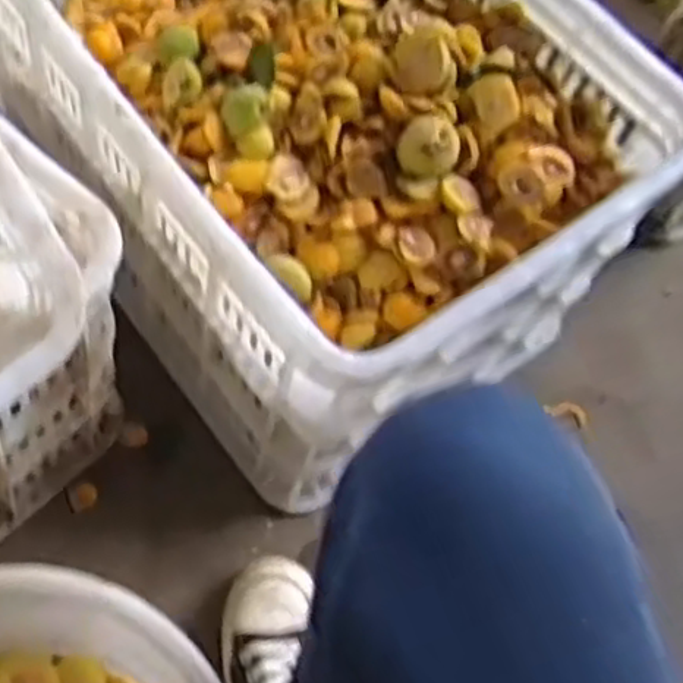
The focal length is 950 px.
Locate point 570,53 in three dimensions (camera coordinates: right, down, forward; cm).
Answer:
(17.4, -22.2, 75.7)

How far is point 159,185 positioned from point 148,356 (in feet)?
0.879

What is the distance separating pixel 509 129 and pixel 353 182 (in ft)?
0.395

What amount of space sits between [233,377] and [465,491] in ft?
1.292

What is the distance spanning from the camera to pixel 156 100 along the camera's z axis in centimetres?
77.6

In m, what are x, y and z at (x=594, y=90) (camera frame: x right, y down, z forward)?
(0.190, -0.193, 0.755)

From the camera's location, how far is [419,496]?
14.93 inches

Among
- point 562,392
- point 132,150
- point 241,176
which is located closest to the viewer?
point 132,150

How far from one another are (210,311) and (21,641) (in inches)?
10.82

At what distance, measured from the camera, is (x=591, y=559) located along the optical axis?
0.378m

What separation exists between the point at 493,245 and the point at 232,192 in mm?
193

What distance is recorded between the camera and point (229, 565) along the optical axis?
0.797 metres

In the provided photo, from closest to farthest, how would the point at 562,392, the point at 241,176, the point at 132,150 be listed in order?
1. the point at 132,150
2. the point at 241,176
3. the point at 562,392

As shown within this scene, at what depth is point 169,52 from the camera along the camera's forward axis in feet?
2.553

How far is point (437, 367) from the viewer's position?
0.705 m

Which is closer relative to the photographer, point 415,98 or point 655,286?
point 415,98

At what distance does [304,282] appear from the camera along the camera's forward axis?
700mm

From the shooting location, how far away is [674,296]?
995 mm

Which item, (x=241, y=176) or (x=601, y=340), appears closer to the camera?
(x=241, y=176)

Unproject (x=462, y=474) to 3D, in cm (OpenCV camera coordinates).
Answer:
(4.5, 5.1, 37.7)

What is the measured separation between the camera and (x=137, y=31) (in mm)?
822

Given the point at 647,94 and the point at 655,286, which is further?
the point at 655,286

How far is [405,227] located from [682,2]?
317mm
